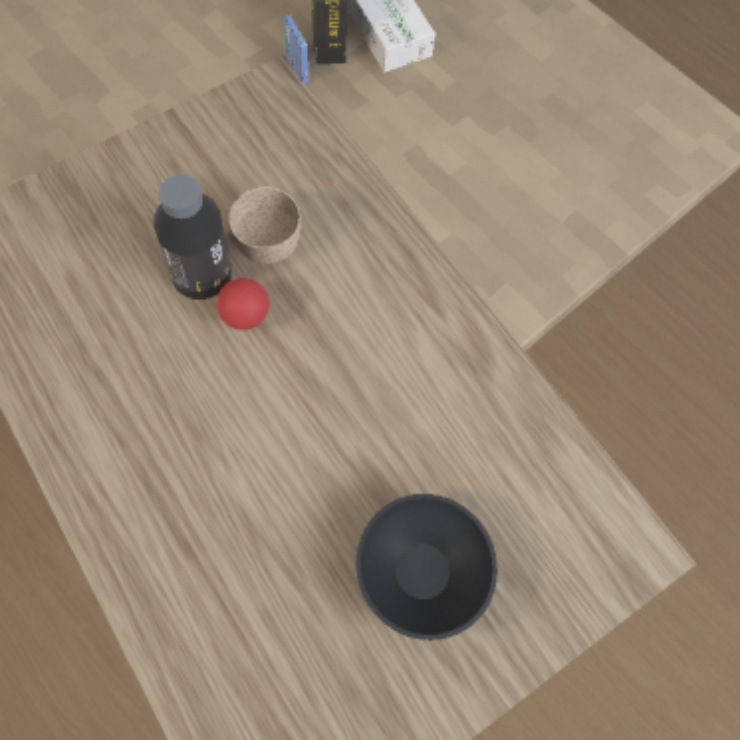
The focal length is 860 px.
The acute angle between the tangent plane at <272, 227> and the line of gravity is 90°.
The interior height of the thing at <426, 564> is 2.9 centimetres.
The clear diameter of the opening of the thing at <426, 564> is 9.2 centimetres.
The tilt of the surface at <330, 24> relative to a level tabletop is 90°.
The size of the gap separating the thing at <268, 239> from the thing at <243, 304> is 2.7 centimetres.
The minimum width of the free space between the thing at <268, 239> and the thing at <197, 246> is 1.0 centimetres.
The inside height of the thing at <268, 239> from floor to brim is 2.5 centimetres.
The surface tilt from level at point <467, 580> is 45°.
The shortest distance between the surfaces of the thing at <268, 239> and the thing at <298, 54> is 14.2 centimetres.
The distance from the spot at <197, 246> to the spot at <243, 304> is 6.1 centimetres.
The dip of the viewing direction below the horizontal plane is 68°.
